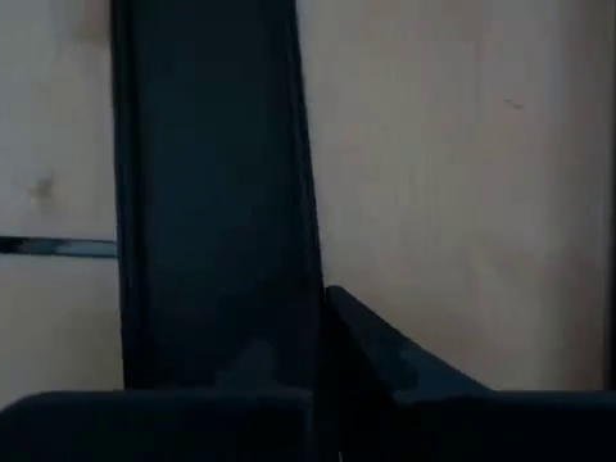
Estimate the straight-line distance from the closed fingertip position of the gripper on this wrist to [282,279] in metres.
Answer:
0.015

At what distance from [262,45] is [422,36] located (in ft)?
0.165

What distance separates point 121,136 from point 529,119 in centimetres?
12.3

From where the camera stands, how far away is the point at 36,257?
11.4 cm

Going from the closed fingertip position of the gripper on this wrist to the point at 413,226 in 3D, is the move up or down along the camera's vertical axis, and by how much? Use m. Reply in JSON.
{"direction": "up", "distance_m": 0.020}

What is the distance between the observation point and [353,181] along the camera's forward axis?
12.5 centimetres

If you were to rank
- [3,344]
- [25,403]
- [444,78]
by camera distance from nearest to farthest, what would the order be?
[25,403]
[3,344]
[444,78]

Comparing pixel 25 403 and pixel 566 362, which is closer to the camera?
pixel 25 403

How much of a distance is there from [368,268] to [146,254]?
6.4 centimetres

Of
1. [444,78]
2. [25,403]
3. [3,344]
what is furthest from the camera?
[444,78]

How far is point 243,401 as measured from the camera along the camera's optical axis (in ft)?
0.116

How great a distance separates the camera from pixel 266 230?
0.119 meters

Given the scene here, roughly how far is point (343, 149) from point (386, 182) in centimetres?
1.6

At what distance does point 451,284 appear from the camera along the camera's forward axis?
12.4 centimetres

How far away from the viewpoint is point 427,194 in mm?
127

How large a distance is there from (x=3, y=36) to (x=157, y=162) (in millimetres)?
62

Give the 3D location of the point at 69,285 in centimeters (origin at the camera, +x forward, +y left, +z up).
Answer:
(11.4, 6.8, -1.5)

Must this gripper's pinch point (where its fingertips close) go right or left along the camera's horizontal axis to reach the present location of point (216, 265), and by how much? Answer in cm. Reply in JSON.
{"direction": "left", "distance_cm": 2.9}

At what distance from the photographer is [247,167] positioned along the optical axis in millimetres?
121

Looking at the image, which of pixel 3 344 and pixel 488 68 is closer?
pixel 3 344

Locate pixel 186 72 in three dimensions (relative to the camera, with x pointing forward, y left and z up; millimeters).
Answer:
(121, 36, 47)

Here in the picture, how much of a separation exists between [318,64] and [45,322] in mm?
110

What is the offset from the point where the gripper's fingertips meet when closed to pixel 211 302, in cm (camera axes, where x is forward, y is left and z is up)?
(0.6, 3.0, -0.1)

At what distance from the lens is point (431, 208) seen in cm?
12.6

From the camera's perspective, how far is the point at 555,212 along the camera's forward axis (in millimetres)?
130

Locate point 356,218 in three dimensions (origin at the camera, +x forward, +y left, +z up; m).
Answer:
(0.124, -0.014, 0.004)
